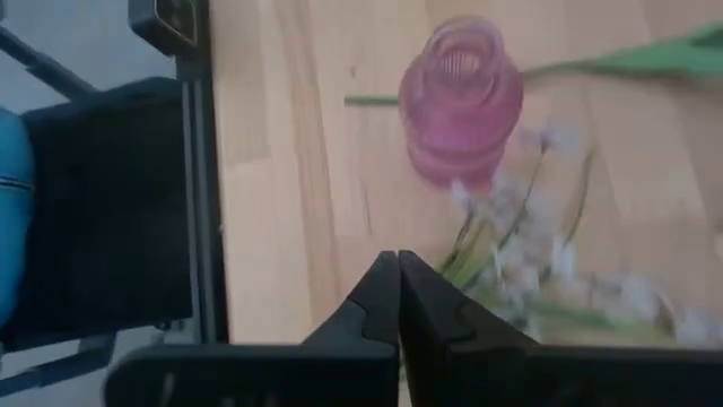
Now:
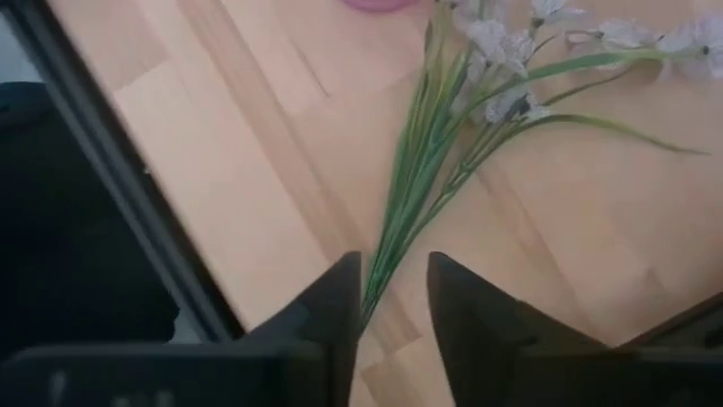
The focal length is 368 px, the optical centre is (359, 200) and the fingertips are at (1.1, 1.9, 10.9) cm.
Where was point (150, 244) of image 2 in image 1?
[197, 289]
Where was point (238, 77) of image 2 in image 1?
[312, 191]
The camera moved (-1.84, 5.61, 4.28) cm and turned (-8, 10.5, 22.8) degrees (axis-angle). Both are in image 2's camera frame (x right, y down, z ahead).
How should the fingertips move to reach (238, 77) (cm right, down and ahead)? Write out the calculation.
Same point in image 1: (312, 191)
Lens distortion: small
Without the rotation = (312, 191) rotated by (8, -10.5, -22.8) degrees = (232, 173)
Parallax in y = 173 - 77 = 96 px
Pixels from centre = 173 - 200 = -27 px
Depth = (focal length * move down - pixels from centre * move ahead) / parallax = (368 * 5.61 - (-27) * 4.28) / 96 = (2064.48 - (-115.56)) / 96 = 2180.04 / 96 = 22.7 cm
Right of the camera = (x - centre x) * depth / focal length = (238 - 359) * 22.7 / 368 = -7.5 cm
Down from the camera = (y - centre y) * depth / focal length = (77 - 200) * 22.7 / 368 = -7.6 cm
From the fingertips = (right, down, depth) - fingertips = (-7.5, -7.6, 22.7) - (1.1, 1.9, 10.9) = (-8.6, -9.5, 11.8) cm
Between the fingers? no
